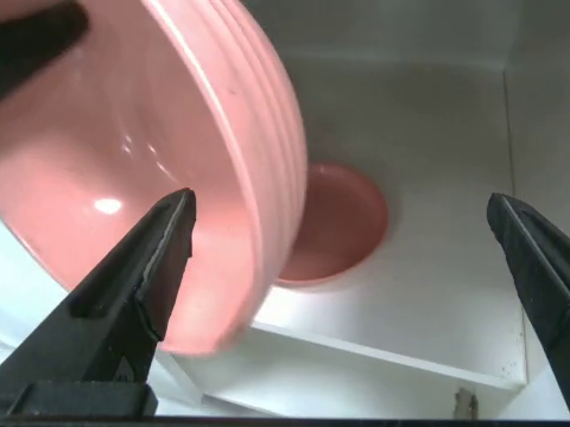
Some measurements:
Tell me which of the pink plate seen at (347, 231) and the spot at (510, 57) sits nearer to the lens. Comparing how far the pink plate seen at (347, 231) and the spot at (510, 57) are from the camera, the nearer is the pink plate seen at (347, 231).
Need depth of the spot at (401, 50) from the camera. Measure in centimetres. Relative to the camera, the spot at (401, 50) sits at a depth of 61.1 cm.
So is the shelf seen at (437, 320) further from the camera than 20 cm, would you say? yes
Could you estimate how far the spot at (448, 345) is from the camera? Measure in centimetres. The spot at (448, 345) lies at roughly 32.5 cm from the camera.
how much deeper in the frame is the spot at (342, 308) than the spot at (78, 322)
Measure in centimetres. Compared with the spot at (78, 322), the spot at (342, 308) is farther from the lens by 28.6 cm.
